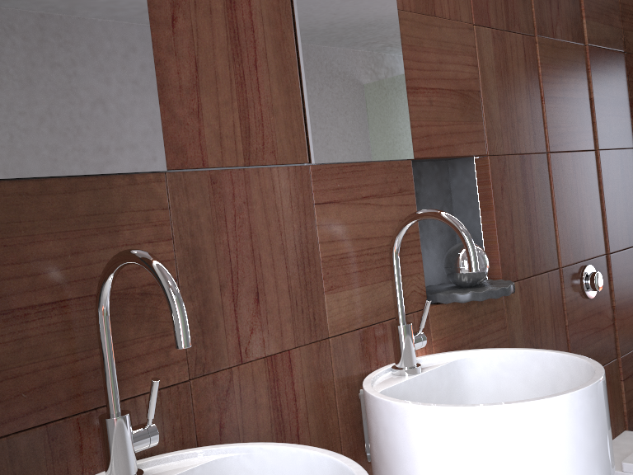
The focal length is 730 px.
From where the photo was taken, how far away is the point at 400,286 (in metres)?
1.41

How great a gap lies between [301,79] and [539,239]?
0.93 metres

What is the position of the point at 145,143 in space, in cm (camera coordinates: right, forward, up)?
(-25, 107, 14)

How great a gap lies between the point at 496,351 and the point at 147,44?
0.90m

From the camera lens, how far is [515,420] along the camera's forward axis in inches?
43.4

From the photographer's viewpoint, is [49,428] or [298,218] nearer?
[49,428]

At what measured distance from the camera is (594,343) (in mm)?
2145

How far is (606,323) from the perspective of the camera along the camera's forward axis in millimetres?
2214

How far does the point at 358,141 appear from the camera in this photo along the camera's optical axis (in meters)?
1.42

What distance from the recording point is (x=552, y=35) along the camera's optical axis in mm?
2067

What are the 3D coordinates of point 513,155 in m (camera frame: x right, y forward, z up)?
(0.50, 1.87, 0.21)

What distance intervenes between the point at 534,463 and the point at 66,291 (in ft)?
2.38

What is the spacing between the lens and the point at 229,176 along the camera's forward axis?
1.18m

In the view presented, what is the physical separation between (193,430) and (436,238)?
0.90m

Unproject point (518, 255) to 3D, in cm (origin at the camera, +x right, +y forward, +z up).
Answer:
(51, 186, -4)

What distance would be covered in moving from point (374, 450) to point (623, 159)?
1.55m

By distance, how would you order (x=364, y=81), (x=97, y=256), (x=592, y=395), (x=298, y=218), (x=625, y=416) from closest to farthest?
1. (x=97, y=256)
2. (x=592, y=395)
3. (x=298, y=218)
4. (x=364, y=81)
5. (x=625, y=416)

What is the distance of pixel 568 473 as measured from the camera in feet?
3.68

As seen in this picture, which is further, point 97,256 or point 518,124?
point 518,124

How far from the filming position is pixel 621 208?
234cm

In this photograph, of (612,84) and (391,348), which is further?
(612,84)

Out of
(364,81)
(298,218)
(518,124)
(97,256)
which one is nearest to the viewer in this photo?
(97,256)

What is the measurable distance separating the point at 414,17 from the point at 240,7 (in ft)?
1.69
